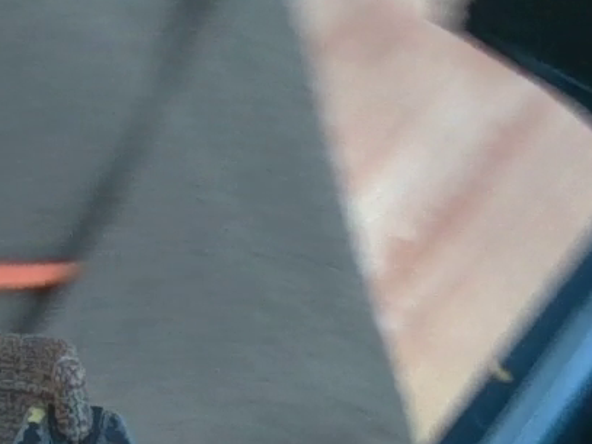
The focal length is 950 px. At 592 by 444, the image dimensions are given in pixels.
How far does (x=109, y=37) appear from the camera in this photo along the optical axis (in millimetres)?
356

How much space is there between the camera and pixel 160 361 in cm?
33.8

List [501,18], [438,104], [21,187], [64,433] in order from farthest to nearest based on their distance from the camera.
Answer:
[438,104] > [21,187] > [501,18] > [64,433]

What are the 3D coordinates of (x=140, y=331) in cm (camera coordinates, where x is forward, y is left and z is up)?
(33.5, 5.6, -3.9)

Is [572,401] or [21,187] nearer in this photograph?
[21,187]

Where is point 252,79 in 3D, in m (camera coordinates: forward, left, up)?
(0.402, 0.020, 0.058)

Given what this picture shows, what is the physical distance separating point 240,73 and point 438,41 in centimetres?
13.2

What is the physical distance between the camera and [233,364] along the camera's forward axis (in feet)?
1.180

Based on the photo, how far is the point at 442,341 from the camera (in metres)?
0.444

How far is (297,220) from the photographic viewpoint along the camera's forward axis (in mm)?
400

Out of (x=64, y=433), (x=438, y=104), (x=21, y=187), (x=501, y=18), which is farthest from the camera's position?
(x=438, y=104)

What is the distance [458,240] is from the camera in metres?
0.468

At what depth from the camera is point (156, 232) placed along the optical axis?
1.149 feet

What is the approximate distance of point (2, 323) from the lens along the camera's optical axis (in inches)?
11.69

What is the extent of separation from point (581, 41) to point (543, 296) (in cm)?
31.6

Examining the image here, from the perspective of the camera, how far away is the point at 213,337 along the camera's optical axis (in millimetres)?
356

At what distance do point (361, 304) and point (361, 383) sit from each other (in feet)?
0.110

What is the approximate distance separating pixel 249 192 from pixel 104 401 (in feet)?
0.360

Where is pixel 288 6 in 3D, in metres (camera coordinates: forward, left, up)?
(0.427, 0.006, 0.092)

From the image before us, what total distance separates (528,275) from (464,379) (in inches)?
2.96

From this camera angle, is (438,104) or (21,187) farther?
(438,104)

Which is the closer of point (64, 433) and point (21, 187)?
point (64, 433)

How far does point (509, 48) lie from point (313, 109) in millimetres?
215
